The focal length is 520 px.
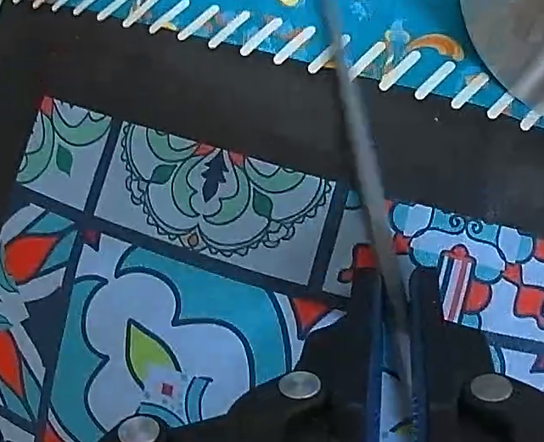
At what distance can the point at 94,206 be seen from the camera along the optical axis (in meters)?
0.142

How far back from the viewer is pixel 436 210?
0.128 metres

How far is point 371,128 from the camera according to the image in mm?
134

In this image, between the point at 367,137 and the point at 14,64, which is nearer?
the point at 367,137

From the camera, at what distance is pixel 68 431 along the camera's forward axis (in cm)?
13.7

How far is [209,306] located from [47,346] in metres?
0.053

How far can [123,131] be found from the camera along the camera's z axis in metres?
0.144

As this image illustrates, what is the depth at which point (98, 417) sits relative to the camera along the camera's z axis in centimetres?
13.6

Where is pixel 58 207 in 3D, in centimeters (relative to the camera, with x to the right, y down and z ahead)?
(-6.3, -0.2, 14.4)

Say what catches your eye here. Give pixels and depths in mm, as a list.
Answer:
- grey chopstick (352, 109): 135 mm

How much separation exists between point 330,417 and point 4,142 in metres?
0.130

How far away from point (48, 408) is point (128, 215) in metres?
0.063

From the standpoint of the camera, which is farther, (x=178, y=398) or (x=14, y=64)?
(x=14, y=64)

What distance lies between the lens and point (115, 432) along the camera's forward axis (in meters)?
0.076

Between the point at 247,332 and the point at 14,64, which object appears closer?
the point at 247,332

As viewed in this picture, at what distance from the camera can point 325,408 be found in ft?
0.261

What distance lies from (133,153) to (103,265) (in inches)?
1.26

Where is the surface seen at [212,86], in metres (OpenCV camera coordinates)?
(-0.017, -0.036, 0.141)
